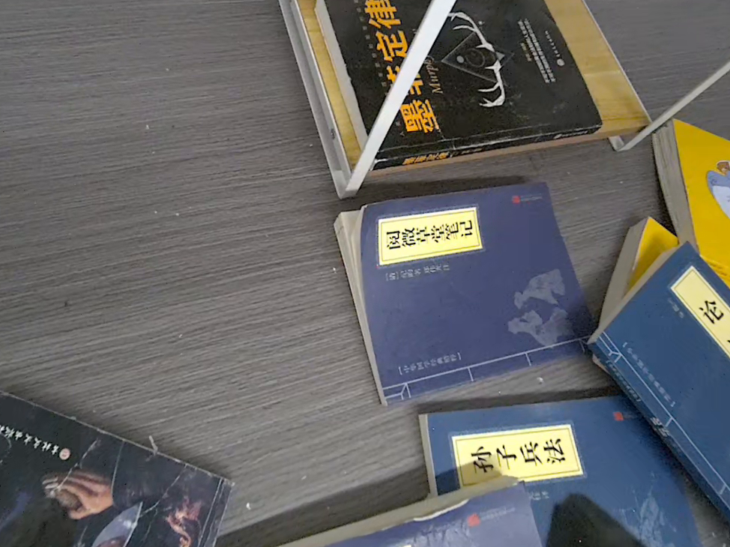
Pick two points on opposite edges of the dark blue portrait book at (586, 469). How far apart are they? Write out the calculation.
Real size ≈ 19.5 cm
Opposite edges: (423, 414), (689, 505)
Size in pixels = √((689 − 423)² + (505 − 414)²) = 281 px
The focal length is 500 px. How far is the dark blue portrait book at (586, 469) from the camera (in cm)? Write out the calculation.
Distance from the camera = focal length × real size / size in pixels = 500 × 19.5 / 281 = 34.7 cm
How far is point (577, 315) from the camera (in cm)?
38.9
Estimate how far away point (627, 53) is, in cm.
53.2
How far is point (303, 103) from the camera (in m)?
0.423
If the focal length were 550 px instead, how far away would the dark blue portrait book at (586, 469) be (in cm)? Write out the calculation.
Distance from the camera = focal length × real size / size in pixels = 550 × 19.5 / 281 = 38.2 cm
